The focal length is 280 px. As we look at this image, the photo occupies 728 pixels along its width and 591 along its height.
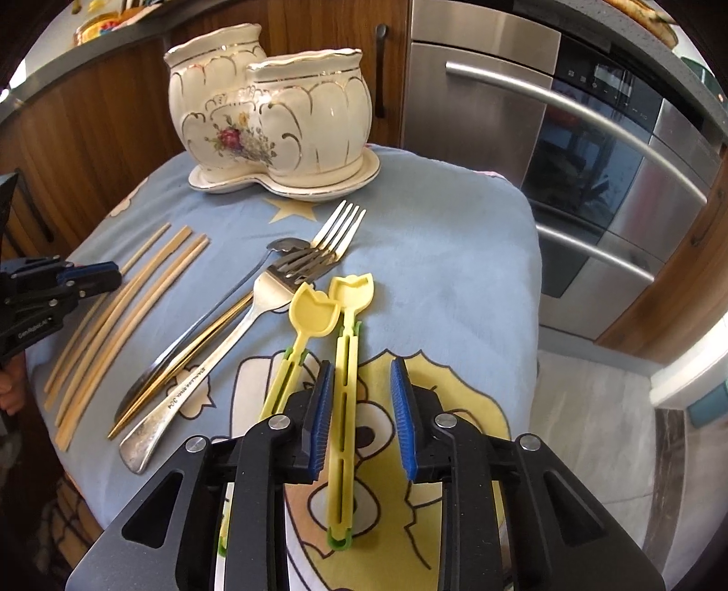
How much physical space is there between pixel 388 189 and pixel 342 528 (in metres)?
0.226

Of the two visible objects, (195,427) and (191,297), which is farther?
(191,297)

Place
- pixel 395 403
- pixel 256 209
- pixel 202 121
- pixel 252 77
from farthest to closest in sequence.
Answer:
pixel 256 209 → pixel 202 121 → pixel 252 77 → pixel 395 403

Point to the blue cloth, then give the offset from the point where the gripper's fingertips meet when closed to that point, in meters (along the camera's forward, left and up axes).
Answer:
(455, 272), offset (0.037, -0.055, 0.054)

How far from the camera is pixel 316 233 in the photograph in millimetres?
189

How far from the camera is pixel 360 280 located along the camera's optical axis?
153 mm

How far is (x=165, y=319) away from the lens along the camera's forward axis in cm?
14.4

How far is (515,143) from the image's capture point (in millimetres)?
322

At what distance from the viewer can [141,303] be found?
14.8cm

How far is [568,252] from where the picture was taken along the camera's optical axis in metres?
0.419

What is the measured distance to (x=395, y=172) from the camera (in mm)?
232

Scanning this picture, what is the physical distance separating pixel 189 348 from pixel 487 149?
0.436 meters

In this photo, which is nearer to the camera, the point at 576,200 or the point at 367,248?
the point at 367,248

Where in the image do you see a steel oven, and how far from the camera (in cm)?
(568, 159), 30.1 cm

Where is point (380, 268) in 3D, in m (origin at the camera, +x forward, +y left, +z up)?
(0.169, -0.010, 0.019)

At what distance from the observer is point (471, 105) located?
0.994 feet

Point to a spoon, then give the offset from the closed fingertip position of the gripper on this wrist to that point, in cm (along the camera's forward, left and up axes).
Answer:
(289,245), offset (4.5, 5.0, 7.2)

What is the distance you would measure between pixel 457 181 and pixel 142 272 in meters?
0.277

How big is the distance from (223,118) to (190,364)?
16.9 centimetres

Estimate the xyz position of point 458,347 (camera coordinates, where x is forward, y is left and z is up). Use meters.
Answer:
(0.136, -0.048, -0.024)

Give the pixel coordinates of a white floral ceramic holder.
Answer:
[272,122]
